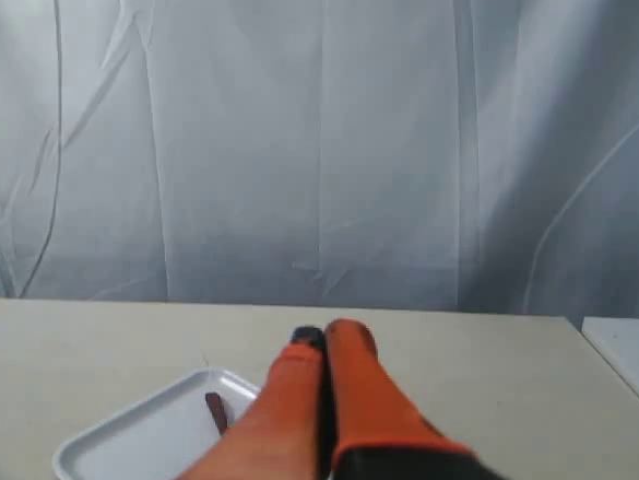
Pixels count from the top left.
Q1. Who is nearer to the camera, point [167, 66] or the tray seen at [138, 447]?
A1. tray seen at [138, 447]

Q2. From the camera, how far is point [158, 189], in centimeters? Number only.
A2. 83.8

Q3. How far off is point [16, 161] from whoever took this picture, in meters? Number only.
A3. 0.824

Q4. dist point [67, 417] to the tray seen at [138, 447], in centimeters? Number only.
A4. 9.0

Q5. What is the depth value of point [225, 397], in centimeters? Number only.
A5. 57.5

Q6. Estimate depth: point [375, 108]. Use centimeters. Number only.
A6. 78.2

